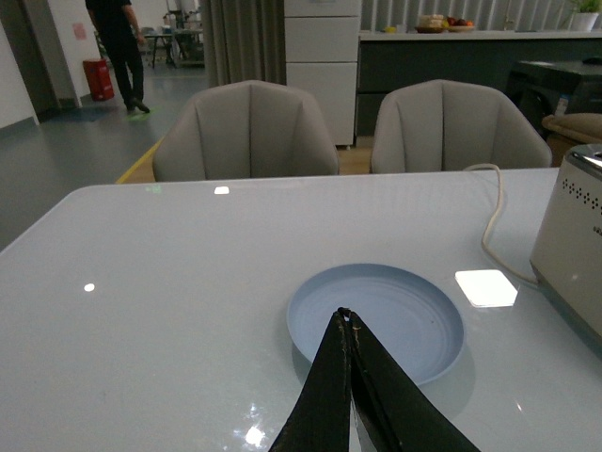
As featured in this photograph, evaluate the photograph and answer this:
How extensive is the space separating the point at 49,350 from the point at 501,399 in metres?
0.488

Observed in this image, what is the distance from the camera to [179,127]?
3.224ft

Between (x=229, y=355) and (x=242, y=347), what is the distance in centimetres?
1.7

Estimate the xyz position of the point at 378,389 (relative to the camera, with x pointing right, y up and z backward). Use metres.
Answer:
(0.015, -0.030, -0.071)

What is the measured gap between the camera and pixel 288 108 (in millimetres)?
979

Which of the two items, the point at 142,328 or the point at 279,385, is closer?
the point at 279,385

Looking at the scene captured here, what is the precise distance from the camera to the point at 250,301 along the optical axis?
1.600 feet

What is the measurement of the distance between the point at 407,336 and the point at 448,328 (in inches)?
1.86

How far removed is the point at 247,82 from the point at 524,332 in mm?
890

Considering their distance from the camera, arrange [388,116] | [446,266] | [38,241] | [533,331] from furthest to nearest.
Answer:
[388,116]
[38,241]
[446,266]
[533,331]

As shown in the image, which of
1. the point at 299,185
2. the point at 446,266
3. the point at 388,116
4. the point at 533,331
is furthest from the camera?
the point at 388,116

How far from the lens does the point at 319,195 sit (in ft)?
2.535

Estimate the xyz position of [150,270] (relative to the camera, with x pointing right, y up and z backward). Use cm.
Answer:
(-22.4, -5.8, -55.4)

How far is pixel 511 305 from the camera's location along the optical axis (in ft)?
1.538

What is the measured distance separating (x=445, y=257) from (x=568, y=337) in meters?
0.185

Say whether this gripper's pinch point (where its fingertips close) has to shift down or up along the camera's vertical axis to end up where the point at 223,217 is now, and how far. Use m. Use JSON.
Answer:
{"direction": "up", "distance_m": 0.046}

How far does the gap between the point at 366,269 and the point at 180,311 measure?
0.249 m

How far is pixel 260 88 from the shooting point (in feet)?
3.302

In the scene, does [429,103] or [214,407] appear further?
[429,103]

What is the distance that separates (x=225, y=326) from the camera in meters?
0.450

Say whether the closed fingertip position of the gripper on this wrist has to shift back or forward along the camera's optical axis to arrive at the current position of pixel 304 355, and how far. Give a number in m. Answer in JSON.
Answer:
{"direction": "forward", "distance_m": 0.297}

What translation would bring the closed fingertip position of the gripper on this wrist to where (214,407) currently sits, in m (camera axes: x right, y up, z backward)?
(-0.092, -0.148, -0.258)

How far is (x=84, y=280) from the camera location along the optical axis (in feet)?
1.765

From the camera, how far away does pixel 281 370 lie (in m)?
0.392

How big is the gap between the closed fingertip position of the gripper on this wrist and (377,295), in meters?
0.401

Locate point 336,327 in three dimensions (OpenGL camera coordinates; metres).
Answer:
(0.008, -0.023, -0.089)

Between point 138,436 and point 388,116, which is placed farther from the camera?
point 388,116
